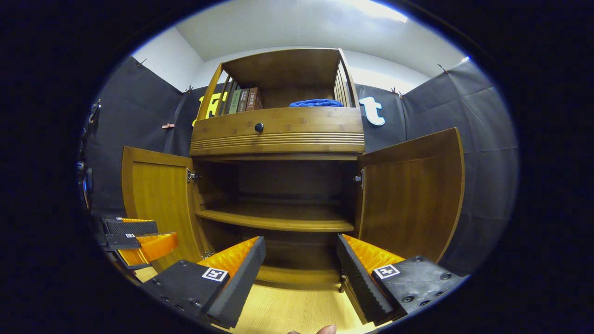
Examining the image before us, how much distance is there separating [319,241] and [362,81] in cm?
147.1

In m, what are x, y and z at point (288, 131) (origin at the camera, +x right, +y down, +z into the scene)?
(-0.024, -0.118, 0.380)

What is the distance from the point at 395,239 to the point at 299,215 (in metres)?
0.355

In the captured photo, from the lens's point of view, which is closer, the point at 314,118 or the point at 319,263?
the point at 314,118

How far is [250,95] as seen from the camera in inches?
25.66

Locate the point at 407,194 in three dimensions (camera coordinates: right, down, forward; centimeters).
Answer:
(17.3, 4.2, 18.6)

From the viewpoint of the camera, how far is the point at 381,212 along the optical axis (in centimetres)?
25.7

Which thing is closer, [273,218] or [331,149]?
[331,149]

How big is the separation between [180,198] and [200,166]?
154 millimetres

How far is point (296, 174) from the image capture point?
72.0cm

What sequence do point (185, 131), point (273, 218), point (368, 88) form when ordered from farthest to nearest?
point (368, 88)
point (185, 131)
point (273, 218)

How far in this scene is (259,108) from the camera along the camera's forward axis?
734mm

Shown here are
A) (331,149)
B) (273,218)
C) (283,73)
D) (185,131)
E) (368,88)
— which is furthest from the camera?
(368,88)

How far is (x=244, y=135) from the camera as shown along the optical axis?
1.273ft

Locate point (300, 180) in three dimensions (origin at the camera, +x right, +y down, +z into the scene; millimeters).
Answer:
(15, 53, 716)

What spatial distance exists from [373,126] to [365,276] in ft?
3.639

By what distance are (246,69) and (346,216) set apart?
897 mm

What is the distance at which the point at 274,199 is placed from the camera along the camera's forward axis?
2.332 ft

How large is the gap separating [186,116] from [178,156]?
76.7cm

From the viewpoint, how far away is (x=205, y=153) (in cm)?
39.1

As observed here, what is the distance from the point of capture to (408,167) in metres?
0.188

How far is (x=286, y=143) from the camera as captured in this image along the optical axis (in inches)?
14.88

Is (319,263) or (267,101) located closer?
(319,263)
